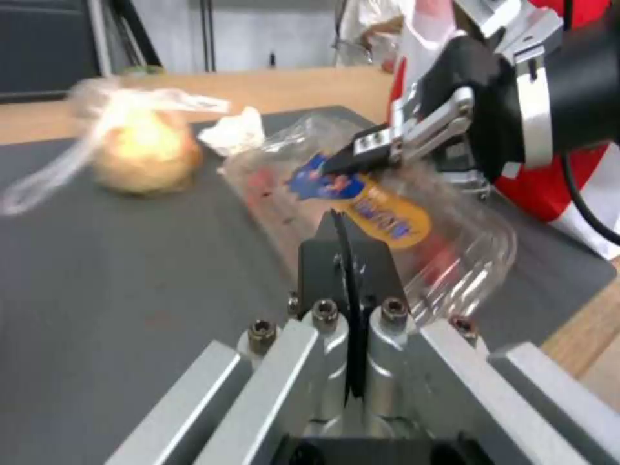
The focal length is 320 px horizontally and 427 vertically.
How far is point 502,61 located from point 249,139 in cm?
23.5

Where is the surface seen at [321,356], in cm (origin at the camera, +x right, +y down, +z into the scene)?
(0.4, 2.5, 8.7)

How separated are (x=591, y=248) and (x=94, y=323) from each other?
381 mm

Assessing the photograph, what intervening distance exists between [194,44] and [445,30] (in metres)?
2.841

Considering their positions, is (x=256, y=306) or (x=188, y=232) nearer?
(x=256, y=306)

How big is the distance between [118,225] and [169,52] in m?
2.813

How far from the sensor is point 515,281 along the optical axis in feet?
0.770

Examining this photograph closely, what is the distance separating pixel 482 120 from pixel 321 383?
14.6cm

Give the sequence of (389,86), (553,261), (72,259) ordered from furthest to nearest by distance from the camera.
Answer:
(389,86) → (553,261) → (72,259)

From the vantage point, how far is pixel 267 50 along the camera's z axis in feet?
9.965

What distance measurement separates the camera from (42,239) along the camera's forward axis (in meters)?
0.231

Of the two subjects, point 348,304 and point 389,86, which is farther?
point 389,86

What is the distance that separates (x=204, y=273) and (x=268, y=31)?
3.142 m

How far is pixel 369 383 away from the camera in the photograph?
97 mm

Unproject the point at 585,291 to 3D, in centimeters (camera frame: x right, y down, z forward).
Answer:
(20.7, 3.2, 23.3)

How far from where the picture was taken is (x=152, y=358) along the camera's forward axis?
168mm

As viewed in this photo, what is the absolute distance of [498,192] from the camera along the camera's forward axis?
330 millimetres

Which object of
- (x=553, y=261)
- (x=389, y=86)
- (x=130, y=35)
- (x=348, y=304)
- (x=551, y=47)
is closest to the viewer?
(x=348, y=304)

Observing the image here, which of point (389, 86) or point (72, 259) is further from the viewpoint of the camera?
point (389, 86)

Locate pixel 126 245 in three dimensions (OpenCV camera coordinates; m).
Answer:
(-0.136, 0.006, 0.232)

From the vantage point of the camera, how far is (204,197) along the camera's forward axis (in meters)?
0.288

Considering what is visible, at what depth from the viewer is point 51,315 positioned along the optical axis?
0.182m

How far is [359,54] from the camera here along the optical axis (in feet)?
6.732
